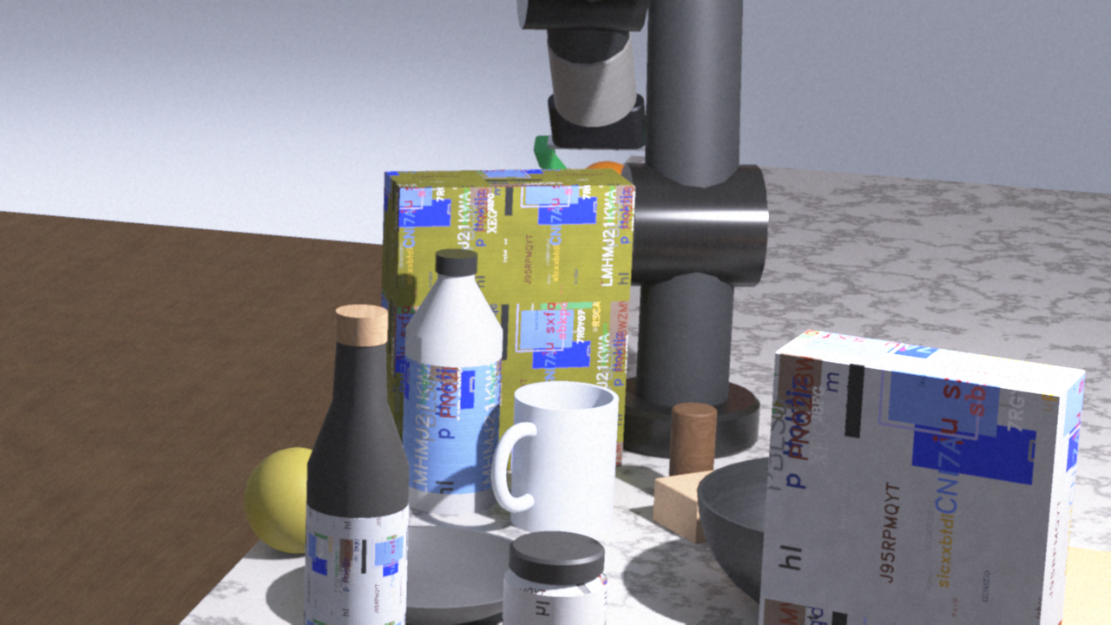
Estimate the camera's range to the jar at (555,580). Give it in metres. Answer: approx. 1.6 meters
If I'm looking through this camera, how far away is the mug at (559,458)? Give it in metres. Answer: approx. 1.9 meters
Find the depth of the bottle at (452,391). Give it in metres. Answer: approx. 2.0 meters
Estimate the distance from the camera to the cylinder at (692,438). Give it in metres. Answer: approx. 2.0 meters
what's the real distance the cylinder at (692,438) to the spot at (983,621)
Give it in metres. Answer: approx. 0.5 meters
